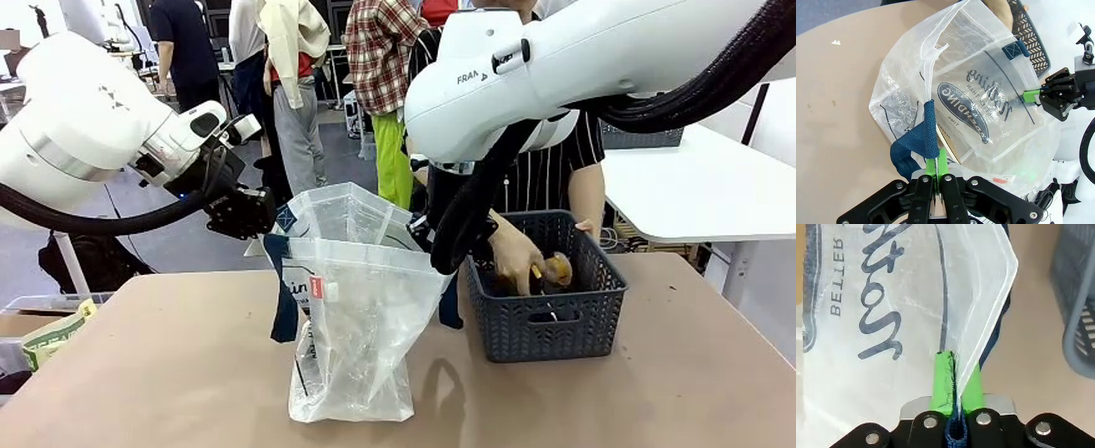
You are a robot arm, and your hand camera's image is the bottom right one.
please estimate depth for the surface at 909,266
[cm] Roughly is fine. Approximately 13 centimeters.
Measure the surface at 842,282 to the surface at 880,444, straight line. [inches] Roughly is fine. Approximately 3 inches.
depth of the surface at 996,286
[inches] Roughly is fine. Approximately 5 inches.
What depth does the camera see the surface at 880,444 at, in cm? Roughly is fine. Approximately 10 centimeters.
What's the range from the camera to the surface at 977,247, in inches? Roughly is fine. Approximately 5 inches.
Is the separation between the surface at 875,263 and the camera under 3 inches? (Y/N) N.
